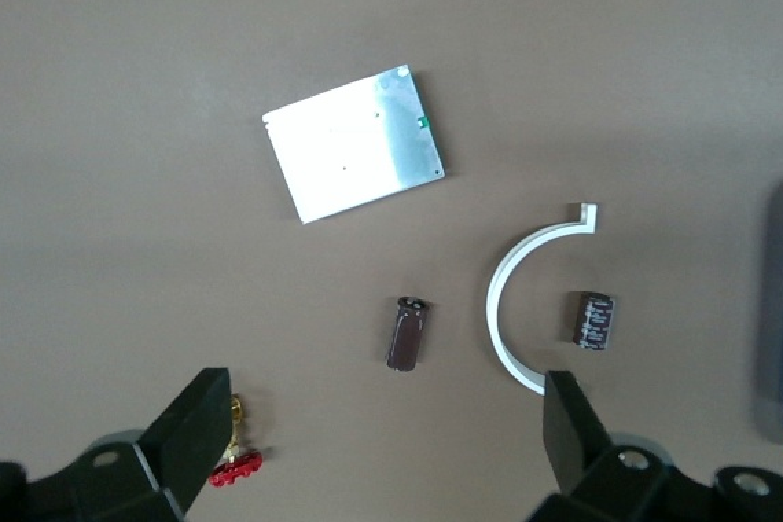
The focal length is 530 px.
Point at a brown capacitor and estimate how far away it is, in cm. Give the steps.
Pixel: (411, 308)
Edge pixels: (400, 369), (415, 298)
Apparent span = sqrt((415 - 400)^2 + (369 - 298)^2) = 73 px
Actual span ≈ 6.7 cm
Depth = focal length * actual span / apparent span = 530 * 6.7 / 73 = 48.6 cm
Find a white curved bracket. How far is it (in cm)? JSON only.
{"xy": [530, 378], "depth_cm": 49.2}
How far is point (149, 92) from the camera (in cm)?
48.9
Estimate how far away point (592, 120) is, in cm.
47.8
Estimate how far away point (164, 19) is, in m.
0.48
